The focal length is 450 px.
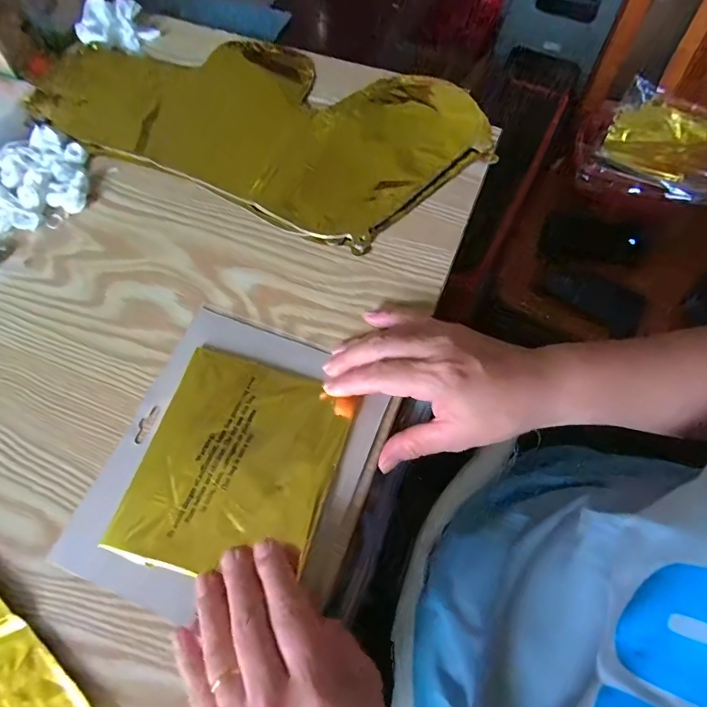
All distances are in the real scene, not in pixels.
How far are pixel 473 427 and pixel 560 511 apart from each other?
0.134m

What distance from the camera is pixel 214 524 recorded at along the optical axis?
28.4 centimetres

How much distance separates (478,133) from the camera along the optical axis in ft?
1.398

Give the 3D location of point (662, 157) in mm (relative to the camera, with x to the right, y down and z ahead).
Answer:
(565, -359, 827)

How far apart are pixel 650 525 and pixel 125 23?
25.25 inches

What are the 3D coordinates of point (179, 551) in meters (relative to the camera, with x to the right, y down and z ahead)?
(-0.107, 0.122, 0.278)

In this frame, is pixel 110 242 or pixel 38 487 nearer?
pixel 38 487

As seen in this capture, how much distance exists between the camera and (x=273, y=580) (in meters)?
0.244

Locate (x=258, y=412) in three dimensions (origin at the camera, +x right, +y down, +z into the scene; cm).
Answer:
(-6.6, 4.1, 31.4)

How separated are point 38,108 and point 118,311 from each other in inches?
10.48

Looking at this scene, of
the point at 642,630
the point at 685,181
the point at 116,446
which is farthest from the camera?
the point at 685,181

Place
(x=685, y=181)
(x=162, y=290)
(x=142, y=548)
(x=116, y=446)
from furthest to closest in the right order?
(x=685, y=181)
(x=162, y=290)
(x=116, y=446)
(x=142, y=548)

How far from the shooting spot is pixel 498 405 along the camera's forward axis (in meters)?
0.275

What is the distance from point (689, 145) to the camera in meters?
0.810

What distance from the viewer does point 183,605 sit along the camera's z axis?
270mm

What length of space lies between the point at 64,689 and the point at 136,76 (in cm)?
53.4

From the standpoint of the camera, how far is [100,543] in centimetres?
28.7

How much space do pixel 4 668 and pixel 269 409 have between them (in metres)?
0.210

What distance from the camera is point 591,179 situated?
74.8cm

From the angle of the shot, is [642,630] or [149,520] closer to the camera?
[642,630]

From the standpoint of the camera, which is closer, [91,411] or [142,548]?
[142,548]

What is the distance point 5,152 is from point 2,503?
324 mm

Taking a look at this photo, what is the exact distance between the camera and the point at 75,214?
1.313 feet
